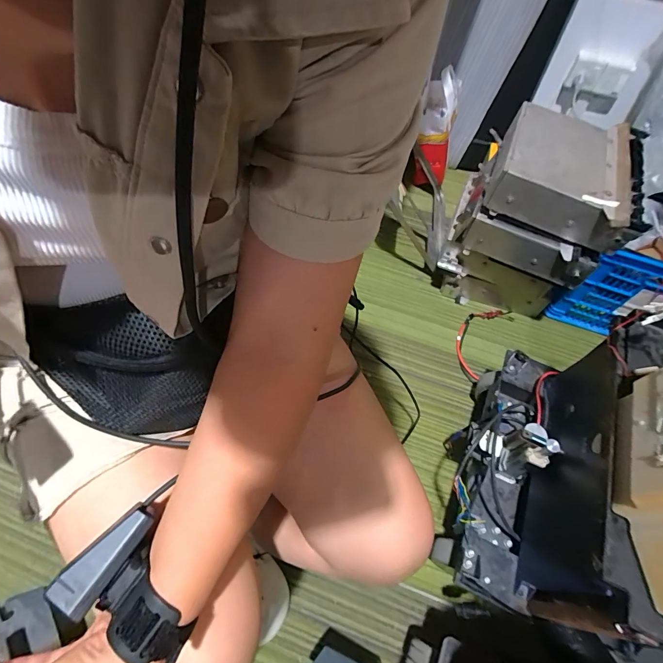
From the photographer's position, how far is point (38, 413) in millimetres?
333

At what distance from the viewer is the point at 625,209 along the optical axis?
0.645 m

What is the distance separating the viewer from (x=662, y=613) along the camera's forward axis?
355 millimetres

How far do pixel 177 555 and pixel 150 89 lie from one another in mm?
260

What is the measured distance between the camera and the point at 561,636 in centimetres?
48.6

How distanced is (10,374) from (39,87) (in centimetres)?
29.7

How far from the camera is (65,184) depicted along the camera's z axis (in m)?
0.159

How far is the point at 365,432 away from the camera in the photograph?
0.388 m

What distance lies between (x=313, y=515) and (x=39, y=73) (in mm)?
384

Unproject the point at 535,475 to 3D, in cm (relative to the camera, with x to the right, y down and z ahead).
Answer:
(33.6, 23.6, 60.1)

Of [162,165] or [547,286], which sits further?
[547,286]

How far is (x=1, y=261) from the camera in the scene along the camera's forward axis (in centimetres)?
17.8

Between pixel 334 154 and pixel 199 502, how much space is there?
0.227 metres

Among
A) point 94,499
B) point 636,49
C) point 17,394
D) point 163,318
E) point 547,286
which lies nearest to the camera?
point 163,318

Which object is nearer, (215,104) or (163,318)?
(215,104)

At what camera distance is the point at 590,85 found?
120.0cm

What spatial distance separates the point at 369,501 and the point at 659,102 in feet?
4.930

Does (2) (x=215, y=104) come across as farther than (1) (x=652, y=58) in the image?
No

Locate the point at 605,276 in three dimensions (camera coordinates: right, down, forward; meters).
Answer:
(0.649, -0.131, 0.851)

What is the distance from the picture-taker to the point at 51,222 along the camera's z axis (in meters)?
0.175

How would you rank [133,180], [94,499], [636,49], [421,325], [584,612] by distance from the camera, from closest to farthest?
[133,180] → [94,499] → [584,612] → [421,325] → [636,49]

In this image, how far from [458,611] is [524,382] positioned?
0.395 meters

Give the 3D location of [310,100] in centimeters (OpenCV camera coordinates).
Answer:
(-0.9, -9.7, 15.2)
